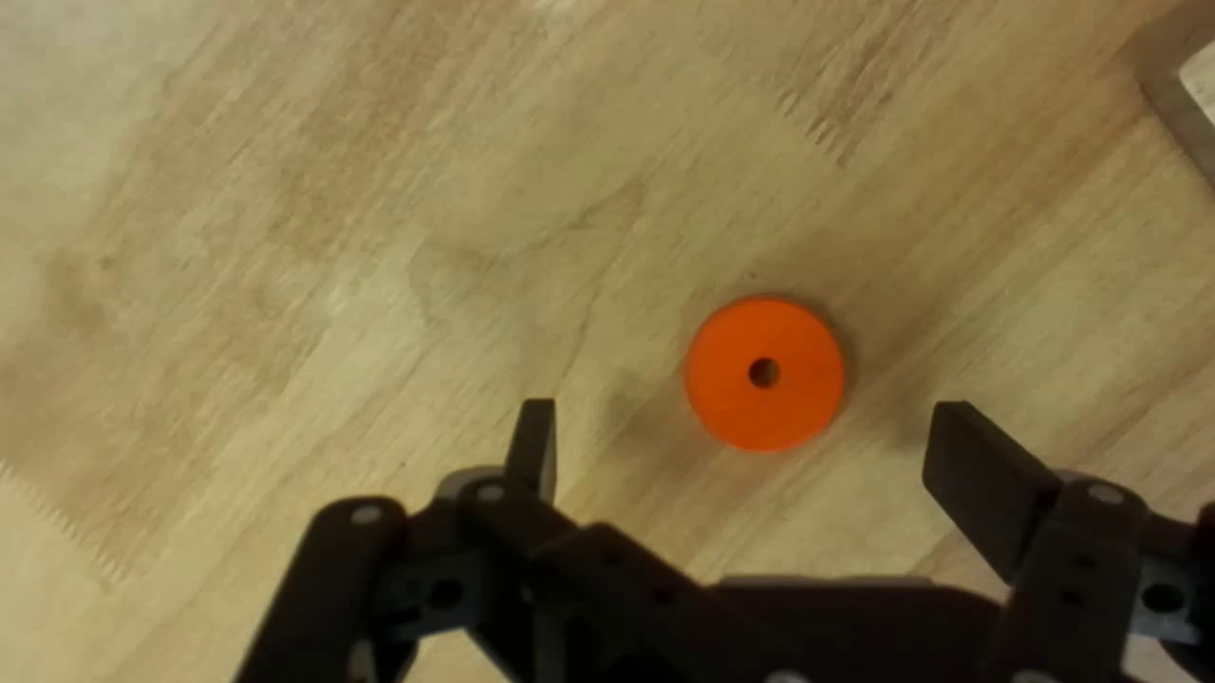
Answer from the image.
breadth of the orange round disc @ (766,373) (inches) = 1.4
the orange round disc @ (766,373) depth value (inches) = 6.5
